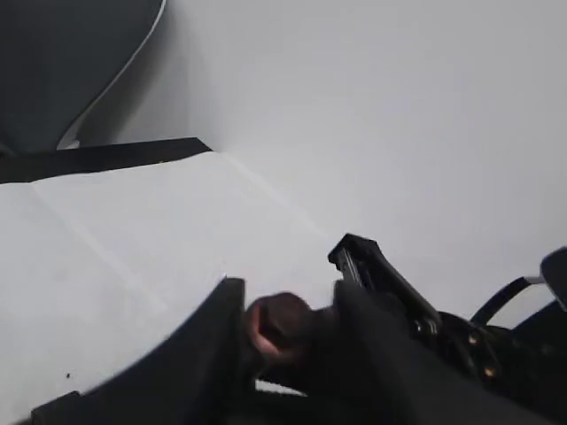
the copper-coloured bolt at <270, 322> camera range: 11.1 cm
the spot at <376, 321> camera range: 9.5 cm
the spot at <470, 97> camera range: 63.5 cm
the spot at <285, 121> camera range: 80.1 cm
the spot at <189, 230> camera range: 63.1 cm
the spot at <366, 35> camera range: 69.2 cm
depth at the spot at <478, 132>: 64.0 cm
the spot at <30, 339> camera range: 39.5 cm
